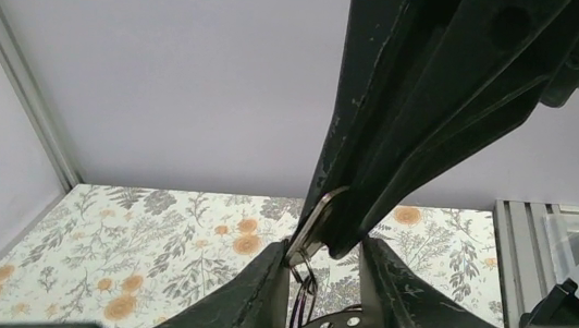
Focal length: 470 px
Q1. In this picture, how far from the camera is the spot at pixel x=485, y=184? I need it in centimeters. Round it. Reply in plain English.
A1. In this image, the depth of the spot at pixel x=485, y=184 is roughly 67 cm.

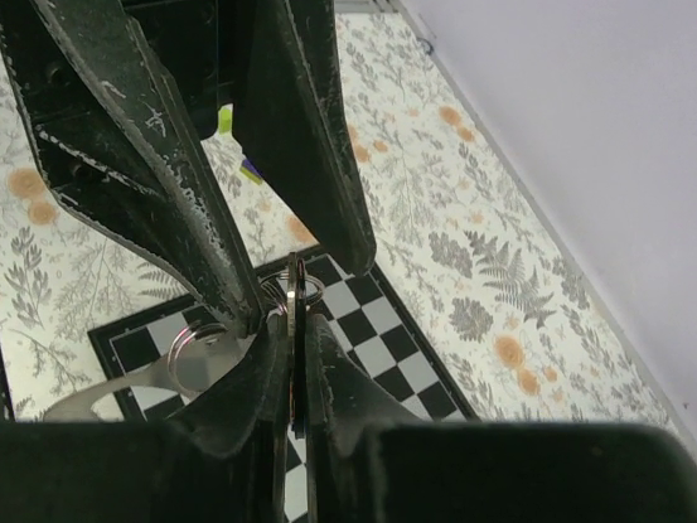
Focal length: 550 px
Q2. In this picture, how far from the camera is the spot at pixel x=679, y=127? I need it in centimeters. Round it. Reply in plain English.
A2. In this image, the depth of the spot at pixel x=679, y=127 is roughly 67 cm.

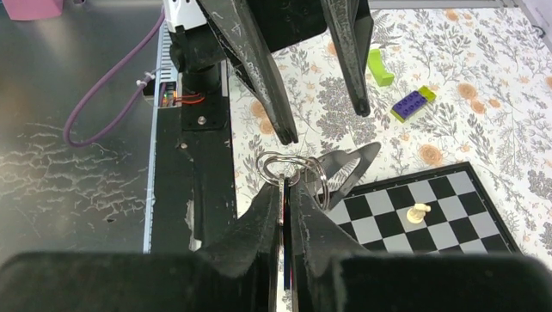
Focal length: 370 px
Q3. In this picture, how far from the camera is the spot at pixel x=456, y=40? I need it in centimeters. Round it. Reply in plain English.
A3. In this image, the depth of the spot at pixel x=456, y=40 is roughly 77 cm.

